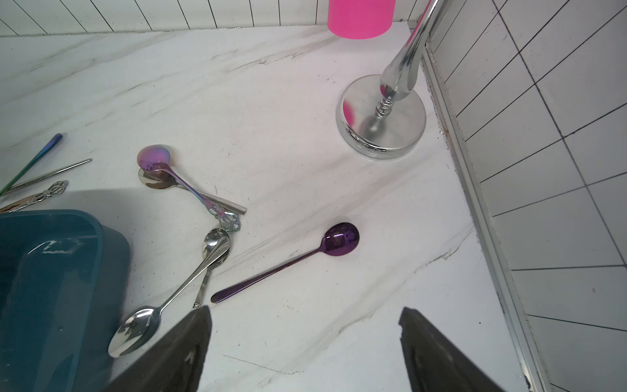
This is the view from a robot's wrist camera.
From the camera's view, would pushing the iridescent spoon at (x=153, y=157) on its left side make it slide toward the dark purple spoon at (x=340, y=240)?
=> yes
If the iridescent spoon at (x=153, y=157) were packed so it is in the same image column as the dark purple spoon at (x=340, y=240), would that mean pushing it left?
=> no
